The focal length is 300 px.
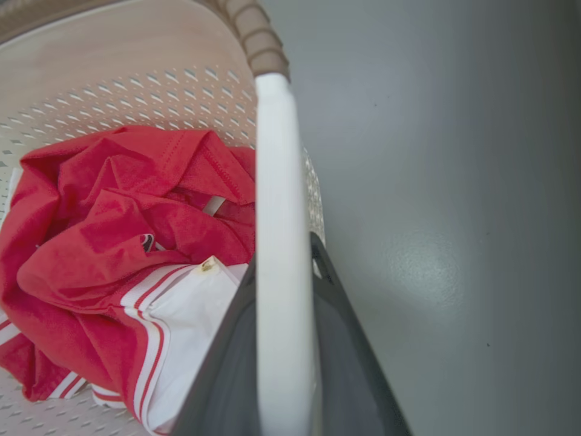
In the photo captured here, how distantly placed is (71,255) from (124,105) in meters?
0.090

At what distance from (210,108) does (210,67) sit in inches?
1.17

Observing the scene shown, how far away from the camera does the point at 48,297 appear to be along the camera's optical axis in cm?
14.7

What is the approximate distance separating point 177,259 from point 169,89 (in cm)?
9.3

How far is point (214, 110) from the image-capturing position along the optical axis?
165mm

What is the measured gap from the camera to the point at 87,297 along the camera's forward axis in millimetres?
151

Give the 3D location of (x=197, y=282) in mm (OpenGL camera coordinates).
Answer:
(-48, -34, -154)

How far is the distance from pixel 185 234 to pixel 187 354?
64 millimetres

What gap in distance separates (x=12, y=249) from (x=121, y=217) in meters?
0.074

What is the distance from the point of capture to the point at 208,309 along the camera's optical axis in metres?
0.157

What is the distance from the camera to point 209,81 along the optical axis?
146mm

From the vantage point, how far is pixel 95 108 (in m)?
0.172

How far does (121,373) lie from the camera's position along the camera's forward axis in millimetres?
159

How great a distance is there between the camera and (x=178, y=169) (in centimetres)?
16.9

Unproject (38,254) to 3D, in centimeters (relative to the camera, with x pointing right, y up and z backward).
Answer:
(-12.7, -1.9, -14.2)

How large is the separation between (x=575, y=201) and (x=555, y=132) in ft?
0.157

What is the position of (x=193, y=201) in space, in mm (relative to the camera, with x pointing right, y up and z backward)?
(-61, 10, -186)

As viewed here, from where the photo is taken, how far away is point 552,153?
0.657 ft
